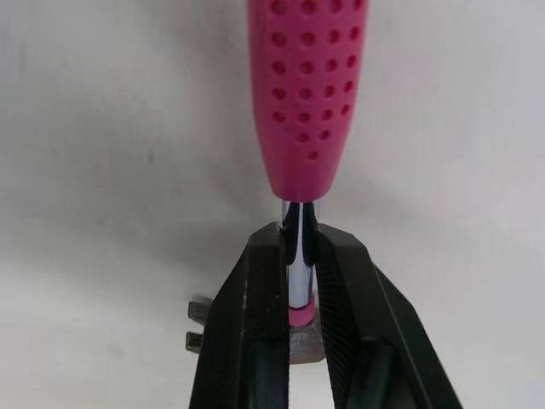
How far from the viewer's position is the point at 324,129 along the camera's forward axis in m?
0.065

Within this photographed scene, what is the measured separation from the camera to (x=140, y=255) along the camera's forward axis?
109mm

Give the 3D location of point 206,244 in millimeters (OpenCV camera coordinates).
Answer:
(-22, 12, 110)

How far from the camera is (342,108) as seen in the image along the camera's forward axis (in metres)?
0.064

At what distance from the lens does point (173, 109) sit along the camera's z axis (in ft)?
0.296

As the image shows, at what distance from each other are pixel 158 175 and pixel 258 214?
0.032 meters

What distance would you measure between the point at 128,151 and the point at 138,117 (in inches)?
0.41

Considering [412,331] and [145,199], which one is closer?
[412,331]

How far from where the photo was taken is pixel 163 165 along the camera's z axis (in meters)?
0.097

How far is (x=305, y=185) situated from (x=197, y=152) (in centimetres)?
3.8

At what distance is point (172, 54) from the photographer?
0.083 meters

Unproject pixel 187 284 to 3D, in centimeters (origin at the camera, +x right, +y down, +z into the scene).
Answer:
(-3.0, 2.7, 11.5)

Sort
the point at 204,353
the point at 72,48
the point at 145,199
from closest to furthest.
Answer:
the point at 204,353 < the point at 72,48 < the point at 145,199

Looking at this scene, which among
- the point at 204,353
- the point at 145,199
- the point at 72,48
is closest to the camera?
the point at 204,353

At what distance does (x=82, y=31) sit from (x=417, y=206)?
109 millimetres

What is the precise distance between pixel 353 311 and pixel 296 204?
1.23 inches

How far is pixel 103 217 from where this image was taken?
4.00 inches

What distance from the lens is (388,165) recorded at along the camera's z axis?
0.104 metres

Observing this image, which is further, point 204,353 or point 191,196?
point 191,196

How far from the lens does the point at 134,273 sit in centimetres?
11.1

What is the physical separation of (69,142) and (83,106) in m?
0.011

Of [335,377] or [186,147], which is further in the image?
[186,147]

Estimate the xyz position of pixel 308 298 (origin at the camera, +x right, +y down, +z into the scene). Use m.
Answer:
(0.011, 0.028, 0.104)
